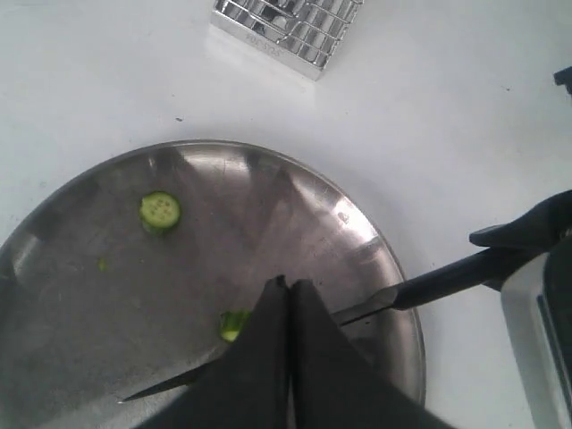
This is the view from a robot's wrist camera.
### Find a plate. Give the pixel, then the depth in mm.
(249, 205), 311 millimeters

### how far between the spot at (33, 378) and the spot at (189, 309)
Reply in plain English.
approx 86 millimeters

